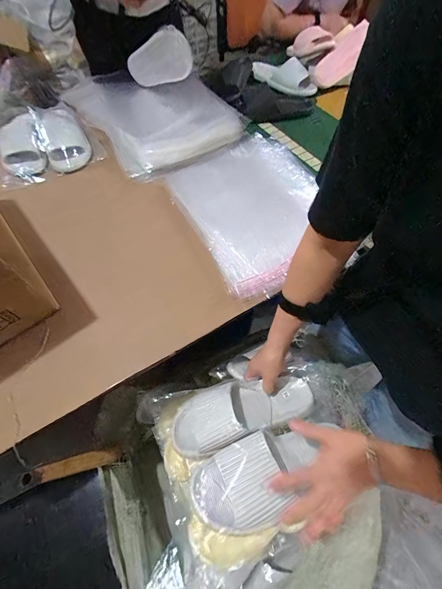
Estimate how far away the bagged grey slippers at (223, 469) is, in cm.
44.8
